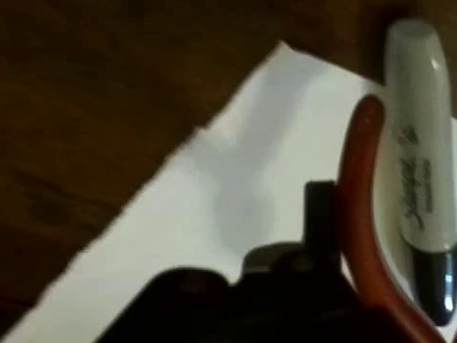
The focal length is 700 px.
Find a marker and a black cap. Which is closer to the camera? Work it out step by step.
Marker: pixel (417, 72), depth: about 19.7 cm
Black cap: pixel (434, 264), depth: about 24.8 cm
Comparison: 19.7 < 24.8
Answer: marker
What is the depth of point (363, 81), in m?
0.214
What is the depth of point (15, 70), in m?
0.196
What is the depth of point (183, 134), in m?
0.218
